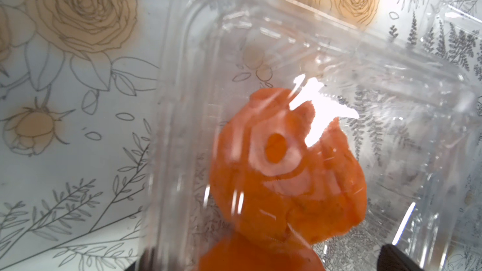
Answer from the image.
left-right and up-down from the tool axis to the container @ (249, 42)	1.1 cm to the left; 7.4 cm up
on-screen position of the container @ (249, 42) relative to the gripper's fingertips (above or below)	above
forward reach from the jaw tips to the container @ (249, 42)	6.7 cm
